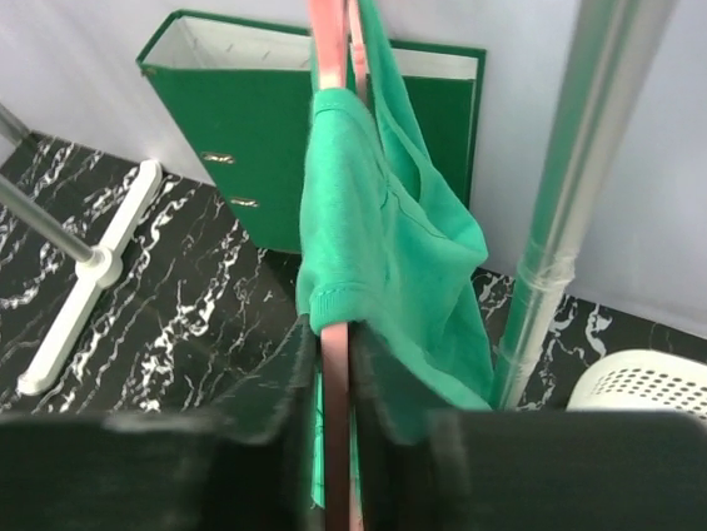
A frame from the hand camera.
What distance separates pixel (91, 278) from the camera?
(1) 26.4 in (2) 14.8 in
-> (1)
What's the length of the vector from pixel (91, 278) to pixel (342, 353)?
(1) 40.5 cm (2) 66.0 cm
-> (2)
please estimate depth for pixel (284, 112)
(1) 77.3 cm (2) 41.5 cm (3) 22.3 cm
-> (2)
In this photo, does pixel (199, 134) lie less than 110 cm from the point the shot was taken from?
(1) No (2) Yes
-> (2)
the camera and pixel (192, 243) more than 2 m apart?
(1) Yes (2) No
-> (2)
